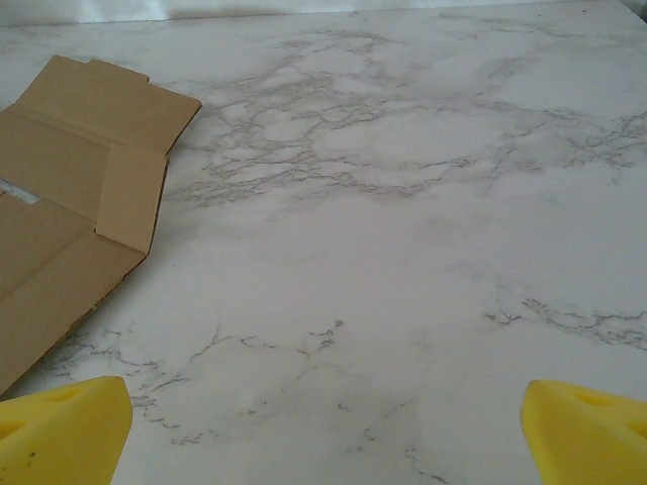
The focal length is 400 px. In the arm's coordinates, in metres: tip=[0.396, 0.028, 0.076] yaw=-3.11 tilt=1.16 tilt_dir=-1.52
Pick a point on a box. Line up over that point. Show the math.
Box: pixel (61, 203)
Spot straight below the gripper: (335, 466)
Error right in the image: about -0.160 m
Error up in the image: about 0.138 m
Image right, in the arm's axes = (cos(yaw), sin(yaw)) = (cos(-3.11), sin(-3.11)) = (-1.000, -0.032)
Image up, in the arm's axes = (-sin(yaw), cos(yaw)) = (0.032, -1.000)
Move = error right * image right + error up * image up = -0.160 * (-1.000, -0.032) + 0.138 * (0.032, -1.000) = (0.164, -0.133) m
Goal = tip + move = (0.396, 0.028) + (0.164, -0.133) = (0.560, -0.105) m
Length of the move = sqrt(0.164^2 + (-0.133)^2) = 0.211 m
Already lined up (within 0.02 m)? 0.211 >= 0.02, so no
